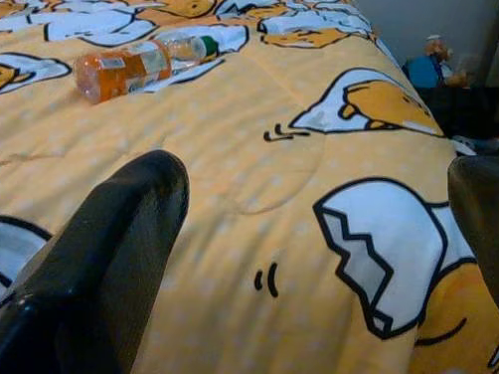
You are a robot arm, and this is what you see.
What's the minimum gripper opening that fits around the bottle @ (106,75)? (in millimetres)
46

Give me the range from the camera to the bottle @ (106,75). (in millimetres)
417

